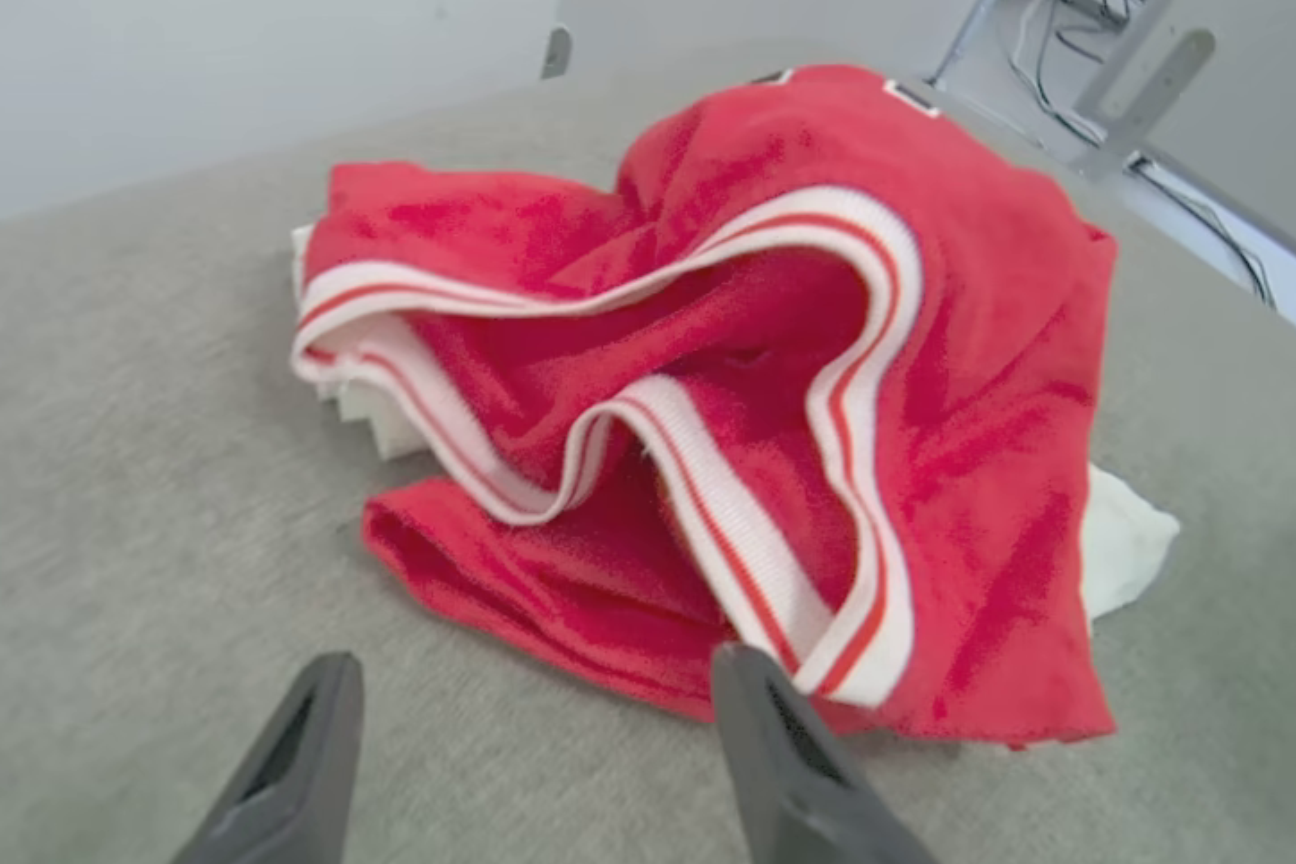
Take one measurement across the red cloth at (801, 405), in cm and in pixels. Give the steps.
Real size ≈ 15.5 cm
Endpoints: (400, 405), (1094, 405)
Size in pixels = 1094 - 400 = 694 px
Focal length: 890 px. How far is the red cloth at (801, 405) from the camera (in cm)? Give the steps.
Distance = focal length · real size / size in pixels = 890 · 15.5 / 694 = 19.9 cm
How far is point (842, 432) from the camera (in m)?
0.171
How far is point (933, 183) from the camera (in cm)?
17.3
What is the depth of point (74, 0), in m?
0.327
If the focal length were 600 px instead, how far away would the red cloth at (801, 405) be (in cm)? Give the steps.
Distance = focal length · real size / size in pixels = 600 · 15.5 / 694 = 13.4 cm
